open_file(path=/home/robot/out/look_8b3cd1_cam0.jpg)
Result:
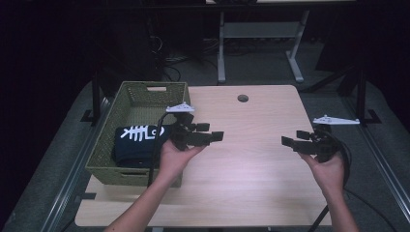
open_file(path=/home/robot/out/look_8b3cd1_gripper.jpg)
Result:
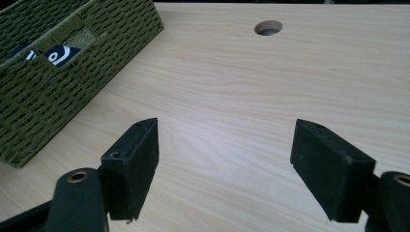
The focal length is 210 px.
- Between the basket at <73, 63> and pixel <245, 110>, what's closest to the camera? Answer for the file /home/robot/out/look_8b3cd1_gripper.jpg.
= pixel <245, 110>
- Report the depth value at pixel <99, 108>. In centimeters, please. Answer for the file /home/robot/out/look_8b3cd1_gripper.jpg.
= 36.3
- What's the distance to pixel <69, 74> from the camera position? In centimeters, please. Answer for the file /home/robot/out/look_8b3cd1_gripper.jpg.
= 34.1
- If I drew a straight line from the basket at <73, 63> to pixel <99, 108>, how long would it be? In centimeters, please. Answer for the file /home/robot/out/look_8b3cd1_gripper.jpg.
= 8.2
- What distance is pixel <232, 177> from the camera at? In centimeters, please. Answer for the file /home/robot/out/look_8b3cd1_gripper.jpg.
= 23.4
